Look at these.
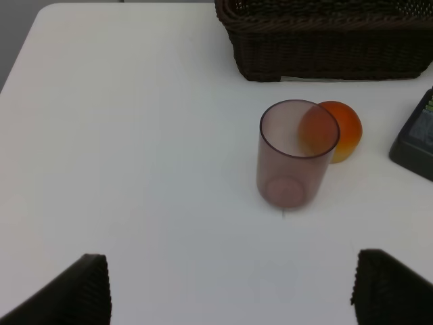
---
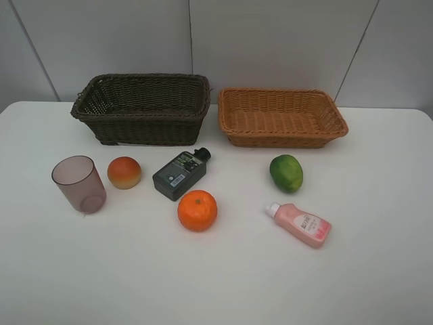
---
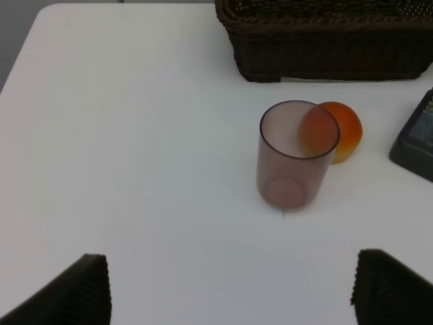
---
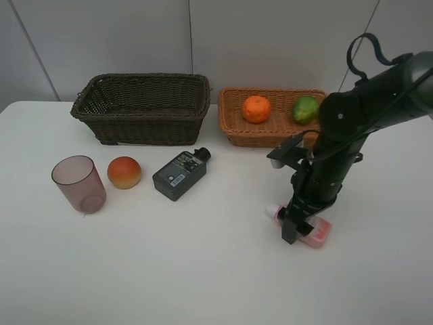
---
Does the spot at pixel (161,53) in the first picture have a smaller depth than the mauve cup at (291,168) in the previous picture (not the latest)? no
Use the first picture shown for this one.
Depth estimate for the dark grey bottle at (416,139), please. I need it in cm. 42.6
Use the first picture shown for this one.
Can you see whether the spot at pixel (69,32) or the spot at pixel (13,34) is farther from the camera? spot at pixel (13,34)
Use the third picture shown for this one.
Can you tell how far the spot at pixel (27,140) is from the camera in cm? 48.8
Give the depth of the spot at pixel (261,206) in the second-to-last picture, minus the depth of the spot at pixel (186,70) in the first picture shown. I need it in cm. -12.0
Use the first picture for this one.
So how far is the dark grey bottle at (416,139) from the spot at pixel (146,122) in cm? 30.0
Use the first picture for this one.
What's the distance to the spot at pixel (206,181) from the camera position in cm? 45.1
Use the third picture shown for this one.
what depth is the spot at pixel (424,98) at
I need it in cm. 44.5
